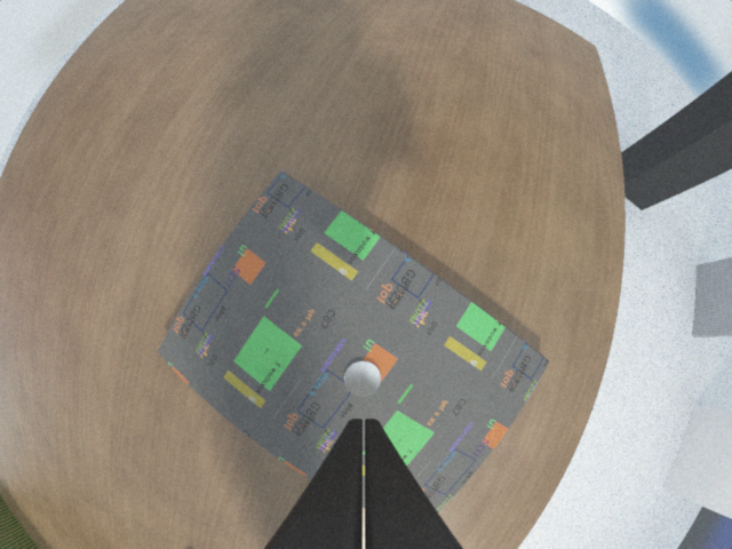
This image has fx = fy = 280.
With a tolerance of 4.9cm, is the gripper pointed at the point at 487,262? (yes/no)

No.

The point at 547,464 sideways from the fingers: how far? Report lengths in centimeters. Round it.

14cm right.

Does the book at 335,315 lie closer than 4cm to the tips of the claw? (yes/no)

No.

